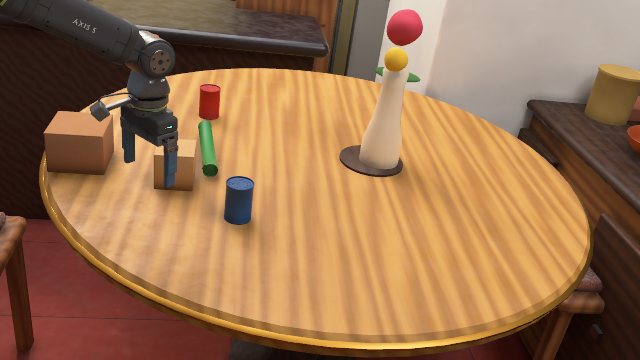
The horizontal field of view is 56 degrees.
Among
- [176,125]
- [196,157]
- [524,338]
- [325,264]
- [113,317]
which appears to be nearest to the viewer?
[176,125]

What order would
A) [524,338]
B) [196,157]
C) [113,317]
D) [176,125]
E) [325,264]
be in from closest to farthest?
[176,125], [325,264], [196,157], [113,317], [524,338]

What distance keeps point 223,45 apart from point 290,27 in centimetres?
33.2

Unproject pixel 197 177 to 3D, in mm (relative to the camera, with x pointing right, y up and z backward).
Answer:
(-302, 6, -1497)

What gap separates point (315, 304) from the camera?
1.140 m

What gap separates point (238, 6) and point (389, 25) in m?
1.289

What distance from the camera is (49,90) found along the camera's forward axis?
7.676 ft

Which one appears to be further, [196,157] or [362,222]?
[196,157]

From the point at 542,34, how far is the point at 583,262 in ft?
3.612

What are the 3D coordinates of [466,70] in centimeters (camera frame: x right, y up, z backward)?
(54.2, 40.5, -224.8)

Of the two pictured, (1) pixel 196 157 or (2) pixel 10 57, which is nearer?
(1) pixel 196 157

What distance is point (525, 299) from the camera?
1241 millimetres

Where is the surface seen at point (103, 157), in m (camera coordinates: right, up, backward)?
(-0.508, 0.053, -1.424)

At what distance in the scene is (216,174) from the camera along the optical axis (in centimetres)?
150.9

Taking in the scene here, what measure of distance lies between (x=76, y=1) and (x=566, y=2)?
1.801 metres

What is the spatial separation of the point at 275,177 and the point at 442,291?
537 millimetres

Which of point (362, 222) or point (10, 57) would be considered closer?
point (362, 222)

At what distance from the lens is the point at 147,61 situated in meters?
1.021

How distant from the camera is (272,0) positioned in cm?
263.2

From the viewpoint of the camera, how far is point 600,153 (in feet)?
6.382

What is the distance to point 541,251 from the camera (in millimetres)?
1410

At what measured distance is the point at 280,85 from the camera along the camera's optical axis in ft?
7.027

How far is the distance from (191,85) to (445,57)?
0.915 metres
